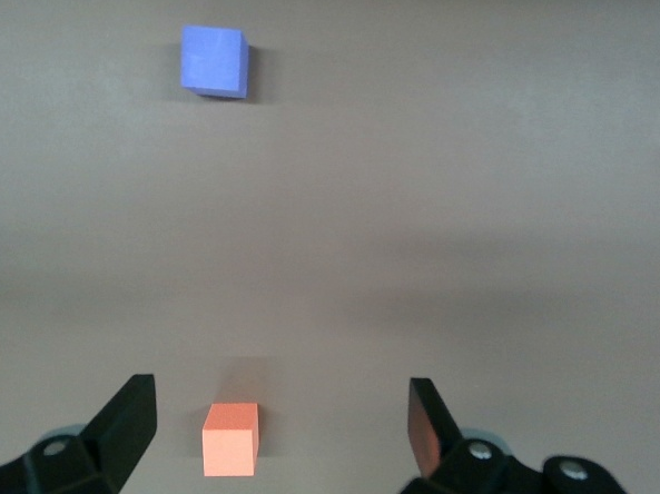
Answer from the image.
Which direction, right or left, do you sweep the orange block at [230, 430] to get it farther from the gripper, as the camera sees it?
left
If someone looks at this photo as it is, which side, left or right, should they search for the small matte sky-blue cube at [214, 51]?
left
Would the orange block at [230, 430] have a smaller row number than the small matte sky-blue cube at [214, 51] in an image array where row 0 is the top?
no
